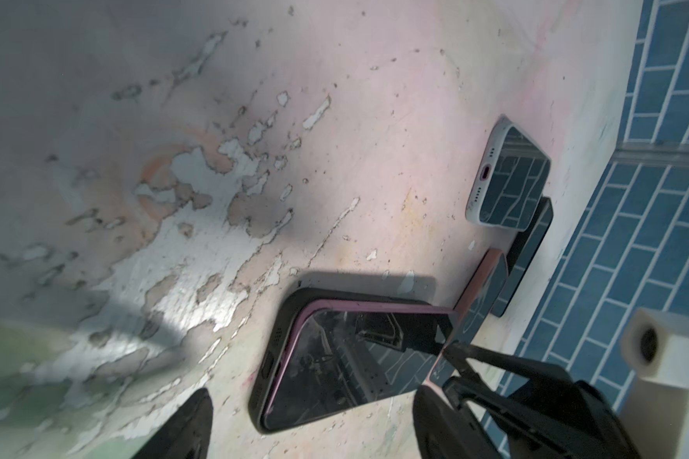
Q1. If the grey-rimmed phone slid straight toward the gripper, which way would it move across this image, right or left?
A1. Left

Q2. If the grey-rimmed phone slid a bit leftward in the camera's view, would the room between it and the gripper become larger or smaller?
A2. Smaller

